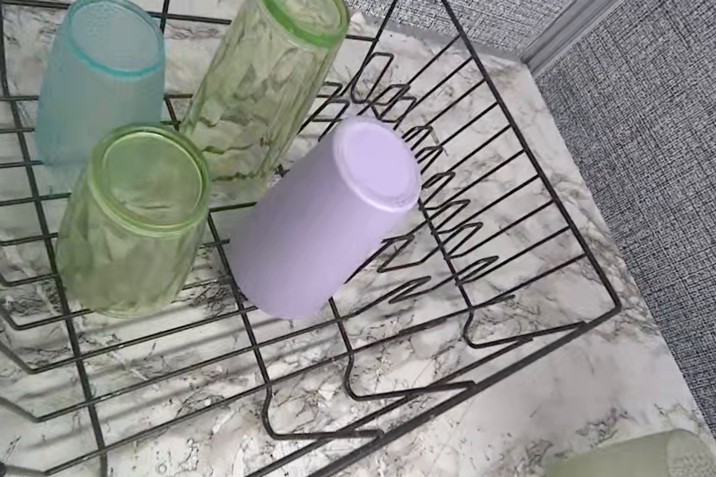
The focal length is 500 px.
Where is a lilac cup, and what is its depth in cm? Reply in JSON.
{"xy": [343, 198], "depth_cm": 27.0}
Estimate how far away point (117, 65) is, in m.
0.270
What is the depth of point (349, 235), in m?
0.286
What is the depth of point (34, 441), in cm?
28.2
